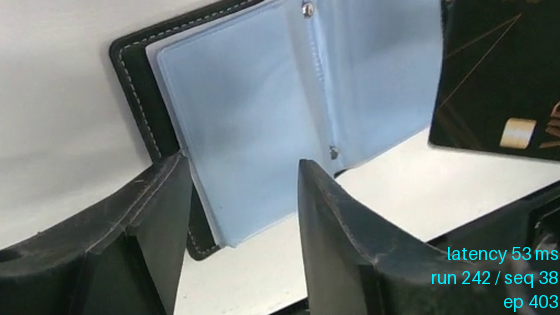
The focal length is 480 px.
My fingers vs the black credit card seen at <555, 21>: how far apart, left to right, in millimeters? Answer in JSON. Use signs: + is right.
{"right_mm": 85}
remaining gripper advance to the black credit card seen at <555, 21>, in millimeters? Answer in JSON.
{"value_mm": 20}
